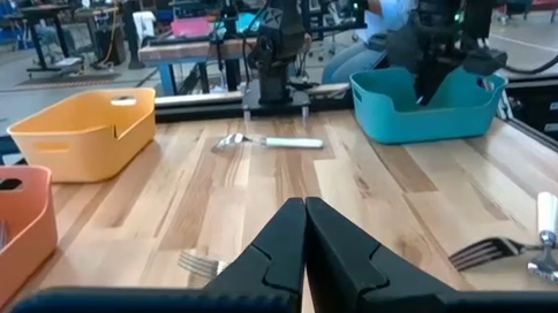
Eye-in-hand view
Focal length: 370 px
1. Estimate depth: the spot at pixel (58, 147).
about 46.9 cm
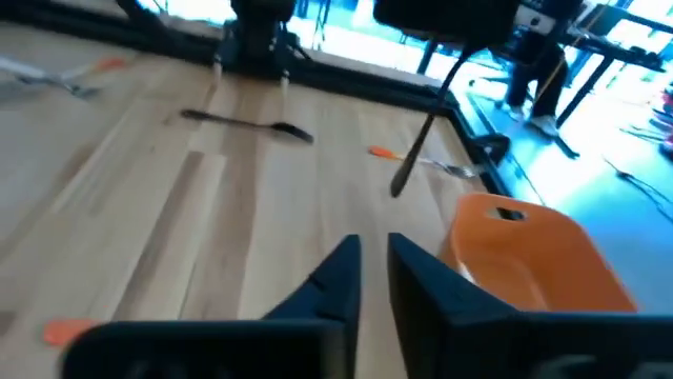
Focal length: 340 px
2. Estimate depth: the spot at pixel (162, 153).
about 38.6 cm
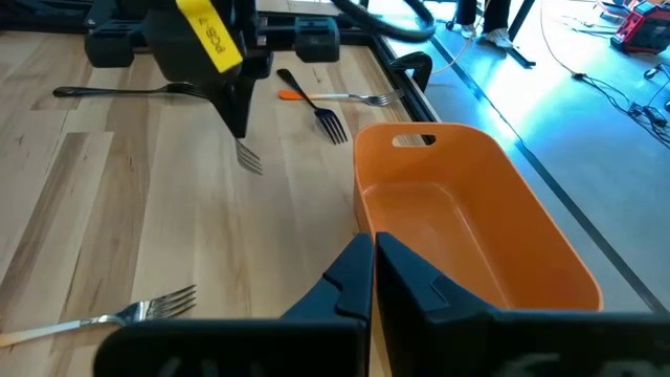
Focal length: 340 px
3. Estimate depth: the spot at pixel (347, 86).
about 50.6 cm
